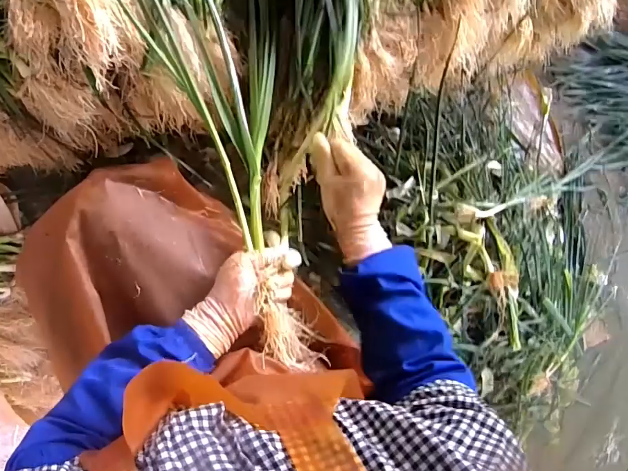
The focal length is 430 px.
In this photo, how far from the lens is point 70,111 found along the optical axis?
462mm

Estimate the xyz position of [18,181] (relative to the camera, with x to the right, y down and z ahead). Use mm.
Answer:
(-636, -118, 757)

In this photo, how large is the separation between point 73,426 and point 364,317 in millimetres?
334

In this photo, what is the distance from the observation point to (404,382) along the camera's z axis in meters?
0.441

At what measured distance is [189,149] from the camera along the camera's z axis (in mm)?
817

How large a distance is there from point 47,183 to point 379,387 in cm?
78.8

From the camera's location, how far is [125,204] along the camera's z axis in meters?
0.474

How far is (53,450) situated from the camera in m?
0.310

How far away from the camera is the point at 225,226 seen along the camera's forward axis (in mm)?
551

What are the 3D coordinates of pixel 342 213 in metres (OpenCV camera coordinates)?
(0.033, -0.024, 0.483)

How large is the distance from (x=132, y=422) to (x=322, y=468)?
0.145m

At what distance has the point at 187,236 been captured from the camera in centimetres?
50.4

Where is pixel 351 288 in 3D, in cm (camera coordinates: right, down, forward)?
(4.5, 5.9, 48.4)

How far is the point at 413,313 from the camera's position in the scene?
468 millimetres

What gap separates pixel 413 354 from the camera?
450 mm
